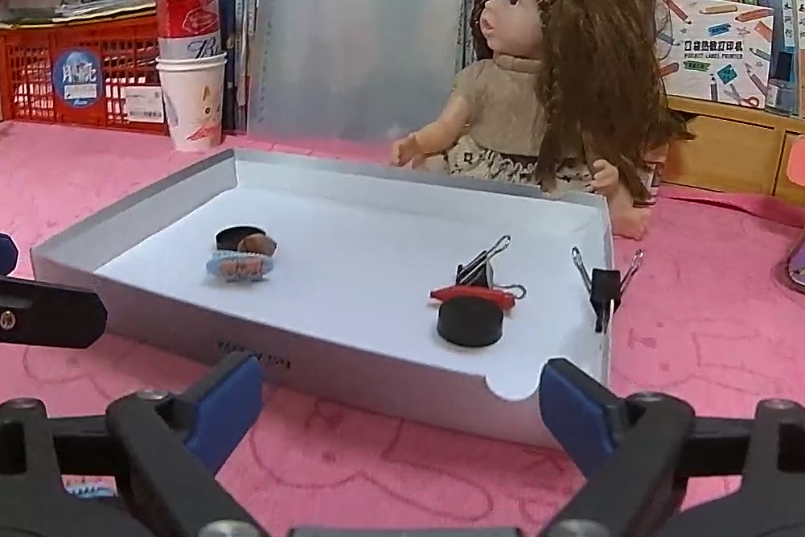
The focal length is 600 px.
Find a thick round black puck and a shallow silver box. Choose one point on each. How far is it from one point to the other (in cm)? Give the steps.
Thick round black puck: at (469, 319), depth ≈ 30.0 cm
Shallow silver box: at (334, 213), depth ≈ 44.4 cm
Gap in the image plane ≈ 10.1 cm
Depth gap = 44.4 - 30.0 = 14.4 cm
Distance = √(gap in the image plane² + depth gap²) = √(10.1² + 14.4²) = 17.6 cm
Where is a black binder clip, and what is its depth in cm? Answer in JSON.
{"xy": [603, 286], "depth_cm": 29.0}
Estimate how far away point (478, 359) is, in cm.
28.5
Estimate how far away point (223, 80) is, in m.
0.615
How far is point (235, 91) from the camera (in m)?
0.626
